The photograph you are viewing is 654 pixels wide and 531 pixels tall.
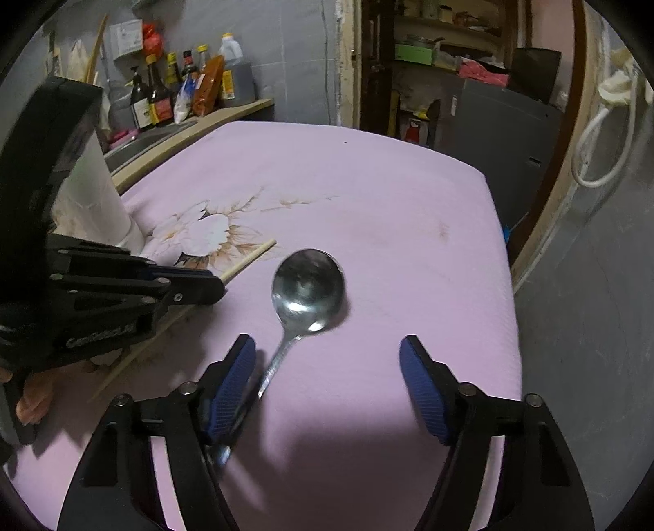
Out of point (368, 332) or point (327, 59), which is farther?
point (327, 59)

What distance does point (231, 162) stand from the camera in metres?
0.286

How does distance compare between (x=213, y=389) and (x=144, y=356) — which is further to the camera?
(x=144, y=356)

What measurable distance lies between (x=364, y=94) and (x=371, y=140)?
0.481 meters

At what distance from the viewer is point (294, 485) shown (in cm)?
8.2

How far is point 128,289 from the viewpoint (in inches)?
3.63

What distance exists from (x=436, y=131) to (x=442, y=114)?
156 millimetres

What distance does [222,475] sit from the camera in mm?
83

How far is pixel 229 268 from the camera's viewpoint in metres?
0.173

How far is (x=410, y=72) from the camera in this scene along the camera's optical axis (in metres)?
1.275

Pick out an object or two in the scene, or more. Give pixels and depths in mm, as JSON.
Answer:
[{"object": "spoon", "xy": [307, 286], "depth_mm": 128}]

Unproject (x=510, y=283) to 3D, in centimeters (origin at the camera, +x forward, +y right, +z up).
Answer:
(15.6, 14.4, -0.8)

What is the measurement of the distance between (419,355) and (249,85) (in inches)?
31.05

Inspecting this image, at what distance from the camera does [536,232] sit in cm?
62.9

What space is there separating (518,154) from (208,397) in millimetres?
1199

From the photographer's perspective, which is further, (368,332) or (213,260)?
(213,260)

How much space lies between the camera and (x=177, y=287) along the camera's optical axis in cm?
12.6

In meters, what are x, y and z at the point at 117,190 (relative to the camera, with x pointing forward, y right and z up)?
(0.306, -0.355, 0.141)
